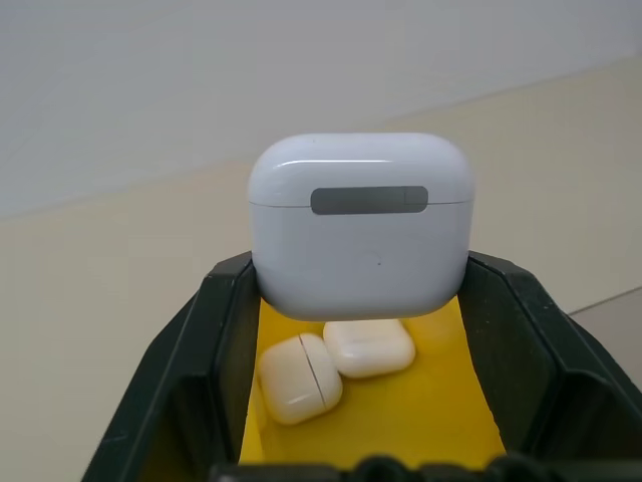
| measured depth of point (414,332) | 9 inches |
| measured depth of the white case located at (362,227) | 3 inches |
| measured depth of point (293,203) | 3 inches |
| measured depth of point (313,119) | 20 inches |
